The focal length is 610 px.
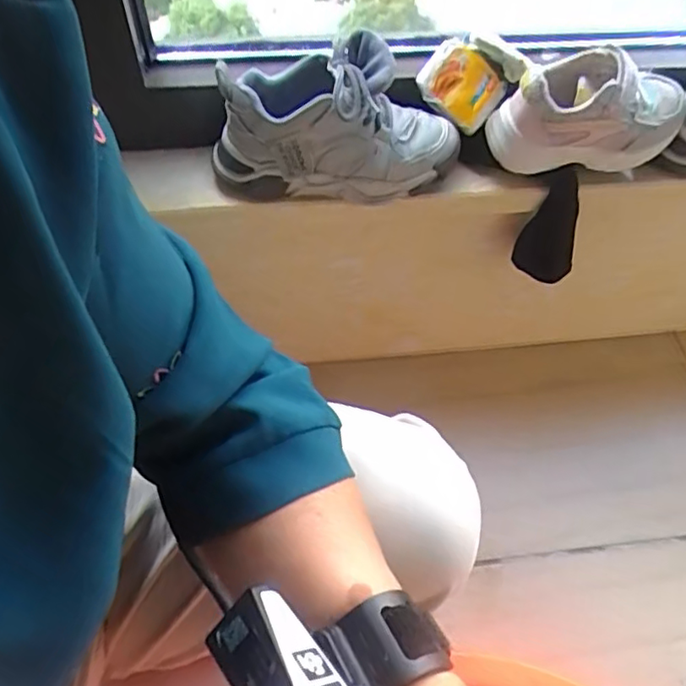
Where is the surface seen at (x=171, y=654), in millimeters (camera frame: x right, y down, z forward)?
(-109, 198, 387)

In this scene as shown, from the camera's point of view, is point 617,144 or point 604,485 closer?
point 617,144

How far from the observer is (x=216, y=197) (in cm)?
56.8

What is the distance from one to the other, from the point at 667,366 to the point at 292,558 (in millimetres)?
764

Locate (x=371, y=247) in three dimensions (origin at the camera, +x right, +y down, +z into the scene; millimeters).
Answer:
(31, -104, 664)

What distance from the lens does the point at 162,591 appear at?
0.363m

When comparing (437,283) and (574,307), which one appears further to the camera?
(574,307)

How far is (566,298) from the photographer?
31.13 inches

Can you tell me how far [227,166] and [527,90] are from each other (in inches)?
10.55

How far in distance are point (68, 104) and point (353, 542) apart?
0.671 ft

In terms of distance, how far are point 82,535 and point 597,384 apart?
76.0 centimetres

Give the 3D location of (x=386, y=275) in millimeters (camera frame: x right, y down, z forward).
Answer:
(51, -78, 709)

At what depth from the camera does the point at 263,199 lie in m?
0.556

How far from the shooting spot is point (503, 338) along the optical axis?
836mm

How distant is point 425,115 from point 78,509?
0.470 meters

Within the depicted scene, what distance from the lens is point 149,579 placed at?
36.7 centimetres

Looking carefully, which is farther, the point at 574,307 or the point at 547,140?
the point at 574,307

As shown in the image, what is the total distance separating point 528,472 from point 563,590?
0.137m

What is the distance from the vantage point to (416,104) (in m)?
0.565

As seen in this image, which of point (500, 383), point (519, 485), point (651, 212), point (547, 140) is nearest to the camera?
point (547, 140)

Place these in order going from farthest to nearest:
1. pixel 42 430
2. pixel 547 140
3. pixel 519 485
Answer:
pixel 519 485, pixel 547 140, pixel 42 430

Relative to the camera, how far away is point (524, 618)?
683mm

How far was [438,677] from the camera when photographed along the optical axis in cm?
23.5
